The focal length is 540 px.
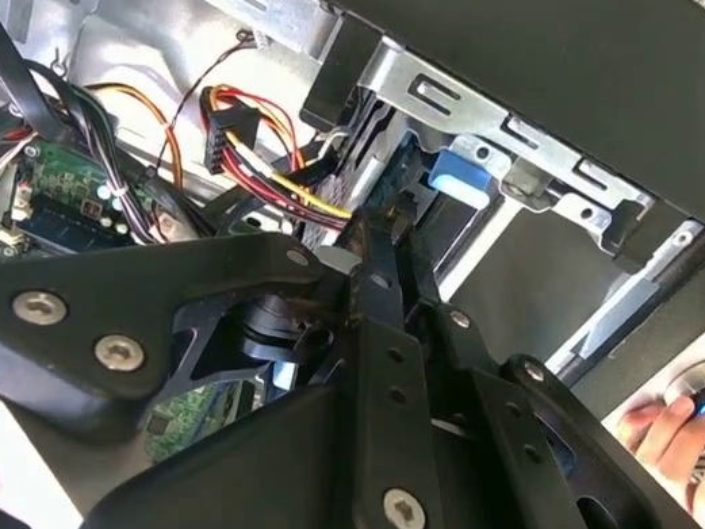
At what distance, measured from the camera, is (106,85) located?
27.4cm

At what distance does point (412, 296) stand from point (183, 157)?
21.9 centimetres

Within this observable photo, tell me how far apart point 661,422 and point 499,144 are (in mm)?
344

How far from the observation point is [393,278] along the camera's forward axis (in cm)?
12.8

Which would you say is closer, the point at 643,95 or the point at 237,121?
the point at 643,95

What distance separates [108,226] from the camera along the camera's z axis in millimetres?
305

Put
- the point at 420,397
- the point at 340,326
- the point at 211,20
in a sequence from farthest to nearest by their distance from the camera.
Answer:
the point at 211,20 > the point at 340,326 > the point at 420,397

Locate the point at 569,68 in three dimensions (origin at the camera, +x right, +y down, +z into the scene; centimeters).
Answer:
(4.7, -4.2, 11.6)

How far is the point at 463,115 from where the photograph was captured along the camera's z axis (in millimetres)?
127

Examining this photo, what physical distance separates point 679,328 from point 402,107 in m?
0.101

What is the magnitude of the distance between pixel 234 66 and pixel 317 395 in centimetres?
24.3

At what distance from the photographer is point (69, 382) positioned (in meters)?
0.063

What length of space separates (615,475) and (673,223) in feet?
0.250

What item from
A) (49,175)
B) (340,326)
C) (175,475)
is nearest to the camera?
(175,475)

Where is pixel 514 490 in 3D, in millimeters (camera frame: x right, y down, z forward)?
(23, 32, 74)

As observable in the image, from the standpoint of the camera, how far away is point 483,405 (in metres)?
0.091

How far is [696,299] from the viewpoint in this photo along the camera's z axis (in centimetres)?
14.7

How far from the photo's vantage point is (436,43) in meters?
0.115

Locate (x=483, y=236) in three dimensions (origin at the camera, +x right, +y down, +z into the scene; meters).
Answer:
(0.039, -0.008, 0.159)

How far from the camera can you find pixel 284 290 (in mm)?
108

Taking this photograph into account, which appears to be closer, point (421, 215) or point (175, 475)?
point (175, 475)

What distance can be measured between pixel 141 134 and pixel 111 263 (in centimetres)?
24.1

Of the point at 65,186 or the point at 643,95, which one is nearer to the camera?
the point at 643,95
